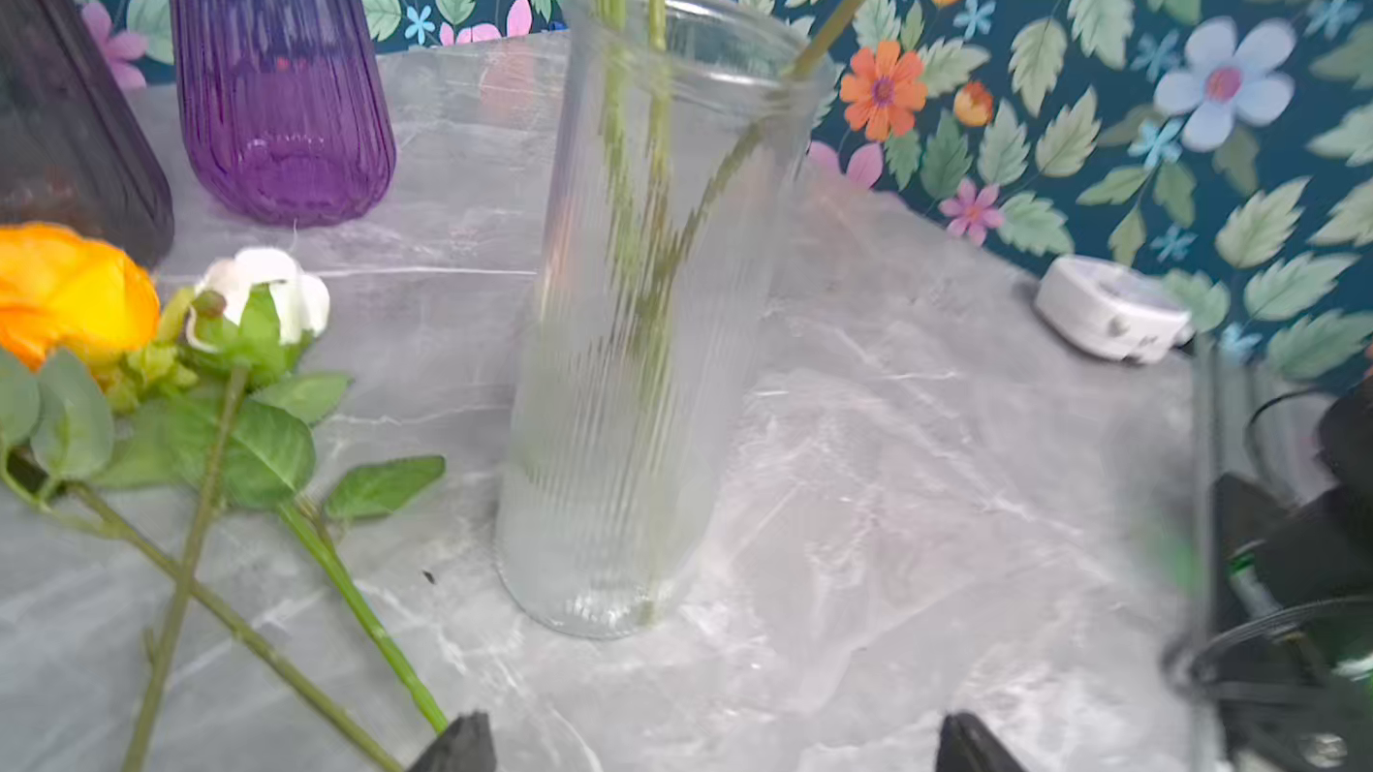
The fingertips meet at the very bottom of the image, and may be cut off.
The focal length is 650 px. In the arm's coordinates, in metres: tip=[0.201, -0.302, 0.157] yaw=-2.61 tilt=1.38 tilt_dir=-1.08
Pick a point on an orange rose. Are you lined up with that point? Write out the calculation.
Orange rose: pixel (52, 292)
Going straight down, the gripper lands: below the picture
Gap right in the picture ≈ -0.239 m
Gap up in the picture ≈ 0.173 m
Picture right, in the arm's axes = (cos(yaw), sin(yaw)) = (cos(-2.61), sin(-2.61)) = (-0.862, -0.507)
Picture up, in the arm's axes = (-sin(yaw), cos(yaw)) = (0.507, -0.862)
Move = gap right * picture right + gap up * picture up = -0.239 * (-0.862, -0.507) + 0.173 * (0.507, -0.862) = (0.294, -0.028) m
Target = tip + move = (0.201, -0.302) + (0.294, -0.028) = (0.495, -0.330) m
Distance to move = sqrt(0.294^2 + (-0.028)^2) = 0.295 m
Lined up (within 0.02 m)? 0.295 >= 0.02, so no
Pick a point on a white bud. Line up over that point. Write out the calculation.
White bud: pixel (260, 298)
Going straight down, the gripper lands: below the picture
Gap right in the picture ≈ -0.178 m
Gap up in the picture ≈ 0.196 m
Picture right, in the arm's axes = (cos(yaw), sin(yaw)) = (cos(-2.61), sin(-2.61)) = (-0.862, -0.507)
Picture up, in the arm's axes = (-sin(yaw), cos(yaw)) = (0.507, -0.862)
Move = gap right * picture right + gap up * picture up = -0.178 * (-0.862, -0.507) + 0.196 * (0.507, -0.862) = (0.253, -0.079) m
Target = tip + move = (0.201, -0.302) + (0.253, -0.079) = (0.454, -0.381) m
Distance to move = sqrt(0.253^2 + (-0.079)^2) = 0.265 m
Lined up already (within 0.02 m)? 0.265 >= 0.02, so no
